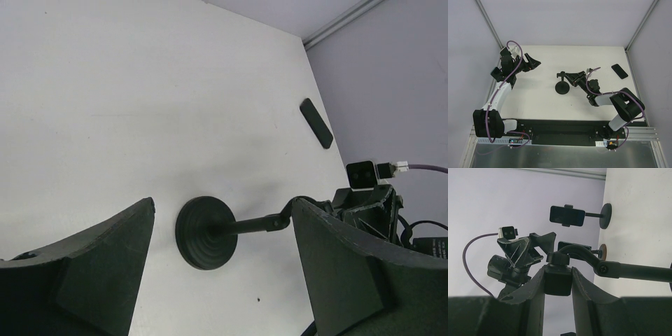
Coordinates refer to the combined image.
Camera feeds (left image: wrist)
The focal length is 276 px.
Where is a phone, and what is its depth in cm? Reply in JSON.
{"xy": [316, 122], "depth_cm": 76.2}
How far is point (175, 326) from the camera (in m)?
0.359
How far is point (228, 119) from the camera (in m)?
0.529
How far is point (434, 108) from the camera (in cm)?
69.7
